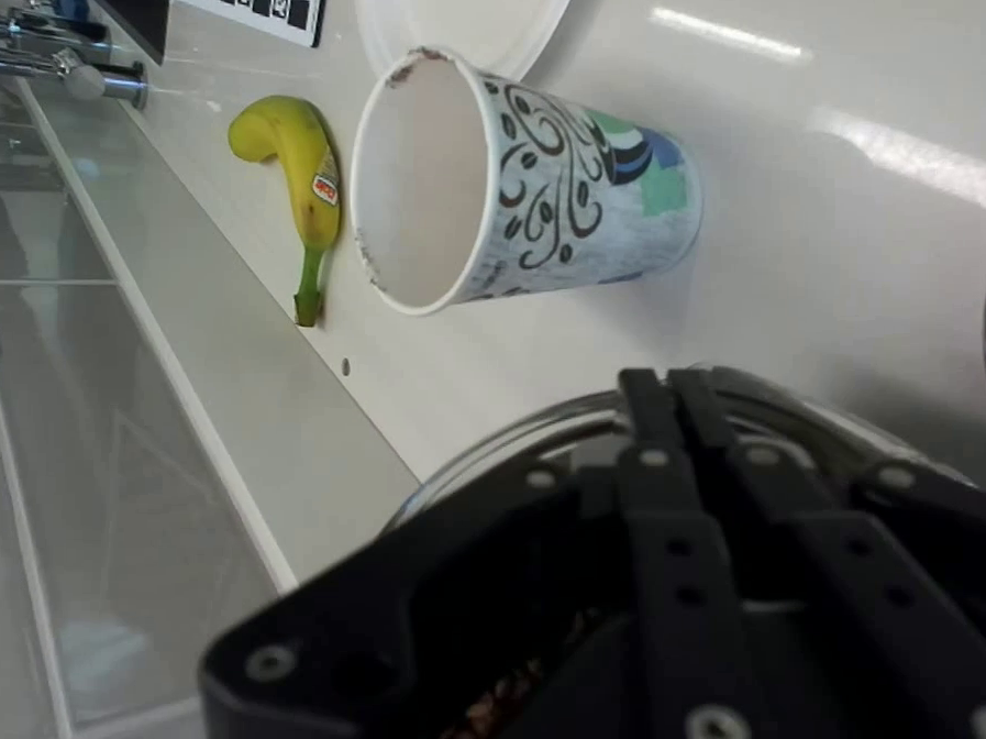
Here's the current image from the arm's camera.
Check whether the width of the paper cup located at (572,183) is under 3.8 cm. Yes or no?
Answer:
no
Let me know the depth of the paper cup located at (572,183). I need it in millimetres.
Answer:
about 253 mm
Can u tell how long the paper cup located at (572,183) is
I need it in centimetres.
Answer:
about 12.2 cm
